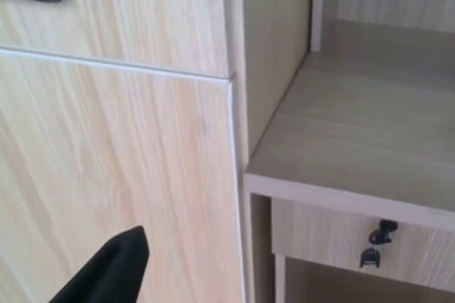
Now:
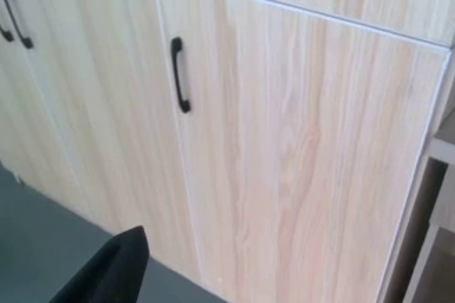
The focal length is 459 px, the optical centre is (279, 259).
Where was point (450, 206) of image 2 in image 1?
[286, 236]
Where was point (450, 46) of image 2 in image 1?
[228, 77]
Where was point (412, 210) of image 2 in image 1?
[251, 246]
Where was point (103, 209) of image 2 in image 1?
out of view
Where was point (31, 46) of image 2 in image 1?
out of view
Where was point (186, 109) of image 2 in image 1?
out of view
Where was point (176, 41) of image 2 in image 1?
out of view
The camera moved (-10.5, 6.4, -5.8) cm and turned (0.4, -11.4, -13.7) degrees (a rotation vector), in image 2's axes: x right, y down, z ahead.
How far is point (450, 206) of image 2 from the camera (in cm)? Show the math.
Same point in image 1: (286, 236)
Lens distortion: small
With the camera's turn undone = (286, 236) rotated by (-0.4, 11.4, 13.7) degrees = (383, 252)
Parallax in x = 383 − 450 = -67 px
Pixels from centre = 383 − 279 = 104 px
Depth = (focal length × move right − pixels from centre × move ahead) / parallax = (459 × (-10.5) − 104 × (-5.8)) / (-67) = (-4819.5 − (-603.2)) / (-67) = -4216.3 / (-67) = 62.9 cm
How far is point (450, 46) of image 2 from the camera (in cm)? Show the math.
Same point in image 1: (228, 77)
Lens distortion: small
With the camera's turn undone = (228, 77) rotated by (-0.4, 11.4, 13.7) degrees = (363, 83)
Parallax in x = 363 − 450 = -87 px
Pixels from centre = 363 − 279 = 84 px
Depth = (focal length × move right − pixels from centre × move ahead) / parallax = (459 × (-10.5) − 84 × (-5.8)) / (-87) = (-4819.5 − (-487.2)) / (-87) = -4332.3 / (-87) = 49.8 cm
